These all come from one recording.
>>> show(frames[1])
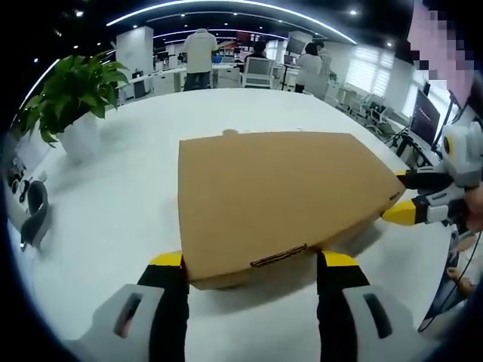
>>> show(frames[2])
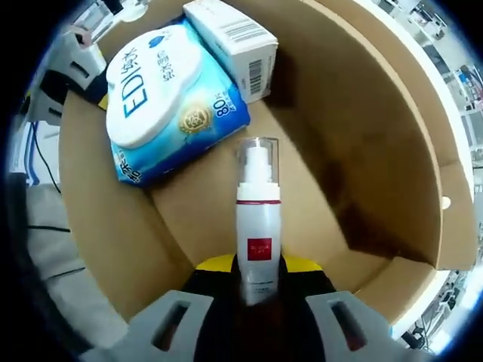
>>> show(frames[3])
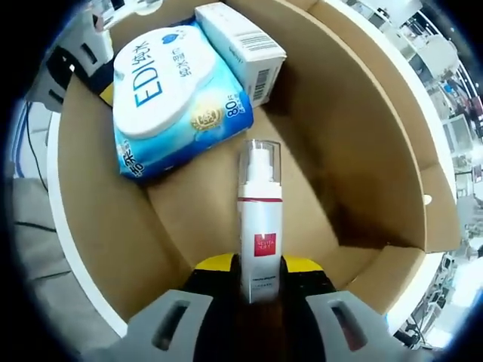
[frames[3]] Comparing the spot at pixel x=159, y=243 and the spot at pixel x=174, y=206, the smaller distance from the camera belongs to the spot at pixel x=159, y=243.
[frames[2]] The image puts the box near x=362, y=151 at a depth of 7 cm.
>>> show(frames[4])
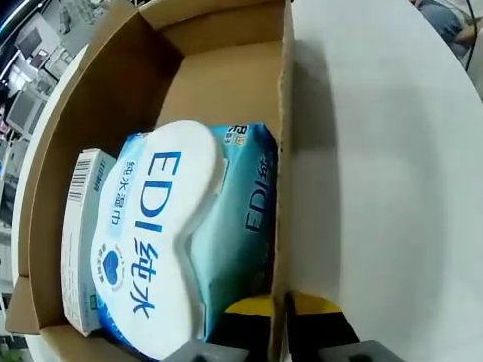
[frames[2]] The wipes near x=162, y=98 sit 6 cm from the camera.
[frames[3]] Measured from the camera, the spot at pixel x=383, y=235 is 9 cm away.
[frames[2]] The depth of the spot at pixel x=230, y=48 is 6 cm.
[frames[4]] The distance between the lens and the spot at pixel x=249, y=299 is 8 cm.
